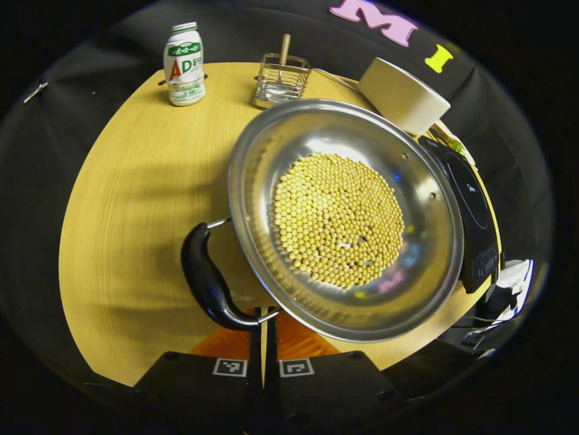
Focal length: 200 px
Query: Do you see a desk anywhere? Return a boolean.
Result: True
